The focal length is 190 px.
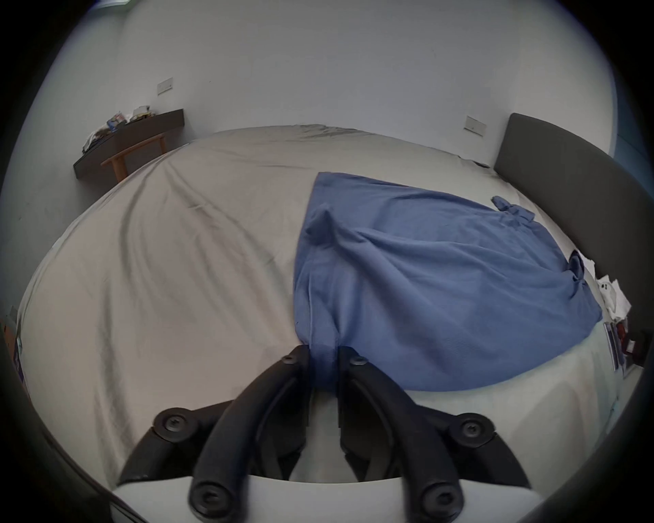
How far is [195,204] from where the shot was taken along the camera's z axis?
0.26 meters

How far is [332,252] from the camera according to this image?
0.19 m

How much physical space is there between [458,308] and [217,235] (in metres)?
0.27

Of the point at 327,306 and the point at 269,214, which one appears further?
the point at 269,214

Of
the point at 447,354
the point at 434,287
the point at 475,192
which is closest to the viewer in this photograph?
the point at 447,354

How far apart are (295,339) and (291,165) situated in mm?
379

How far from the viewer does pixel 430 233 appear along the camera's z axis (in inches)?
9.32

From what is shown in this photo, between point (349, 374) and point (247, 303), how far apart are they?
0.345 feet

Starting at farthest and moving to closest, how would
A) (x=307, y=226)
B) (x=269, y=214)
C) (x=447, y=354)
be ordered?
(x=269, y=214)
(x=307, y=226)
(x=447, y=354)

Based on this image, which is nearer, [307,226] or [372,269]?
[372,269]

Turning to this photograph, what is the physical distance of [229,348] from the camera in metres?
0.12

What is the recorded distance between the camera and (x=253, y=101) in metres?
0.88

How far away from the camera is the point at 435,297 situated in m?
0.16

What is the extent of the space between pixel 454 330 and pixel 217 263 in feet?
0.74

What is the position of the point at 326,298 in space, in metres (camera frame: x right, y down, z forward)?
(0.000, 0.029, 0.155)

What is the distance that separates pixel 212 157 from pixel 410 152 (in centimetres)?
74.1

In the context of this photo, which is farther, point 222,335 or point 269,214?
point 269,214

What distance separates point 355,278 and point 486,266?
17.7 centimetres

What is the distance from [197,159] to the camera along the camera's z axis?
0.46 meters

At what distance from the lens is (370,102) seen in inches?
33.97

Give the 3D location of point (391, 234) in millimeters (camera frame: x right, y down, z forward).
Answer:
(79, -34, 227)

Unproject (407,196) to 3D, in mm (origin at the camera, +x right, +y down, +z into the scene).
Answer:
(142, -116, 311)

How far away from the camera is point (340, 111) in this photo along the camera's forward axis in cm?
92.1
